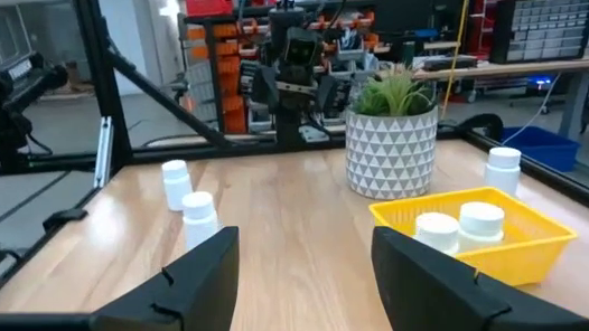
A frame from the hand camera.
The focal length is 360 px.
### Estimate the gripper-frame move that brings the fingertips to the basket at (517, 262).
21.4 cm to the right, then 13.1 cm down, then 18.3 cm forward

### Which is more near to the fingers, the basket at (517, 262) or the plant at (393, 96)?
The basket

